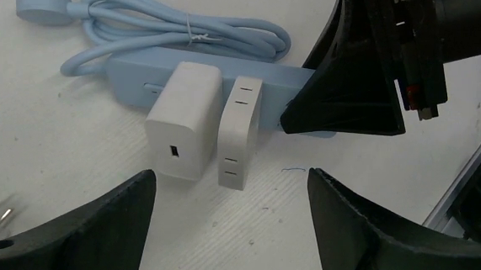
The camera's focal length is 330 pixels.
Operator: Turn the image a quarter turn counterclockwise. Which of the plug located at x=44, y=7 or the white plastic adapter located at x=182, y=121 would then be further left?
A) the plug B) the white plastic adapter
Robot: A) the plug
Operator: Rotate the picture 90 degrees clockwise: which edge, top or bottom, is the plug now closer to?
A) top B) bottom
Robot: A) top
Operator: Which sideways direction, right or left, would bring the gripper nearer to the plug as the camera sees it?
A) left B) right
Robot: A) left
